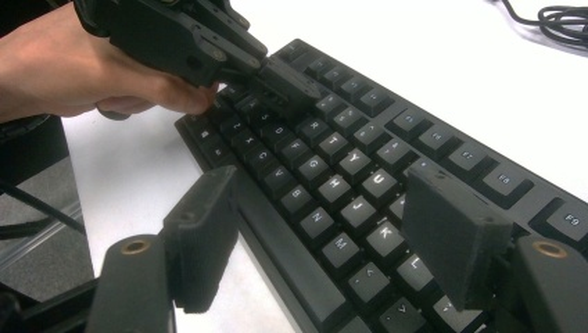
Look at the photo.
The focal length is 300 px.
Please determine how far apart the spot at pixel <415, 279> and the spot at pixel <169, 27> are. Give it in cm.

16.0 cm

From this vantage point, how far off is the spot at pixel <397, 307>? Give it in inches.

4.8 in

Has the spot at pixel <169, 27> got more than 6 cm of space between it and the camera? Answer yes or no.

yes

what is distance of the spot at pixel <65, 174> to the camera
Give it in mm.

1277 mm

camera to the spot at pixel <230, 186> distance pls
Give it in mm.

89 mm

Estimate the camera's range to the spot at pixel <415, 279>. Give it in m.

0.125 m

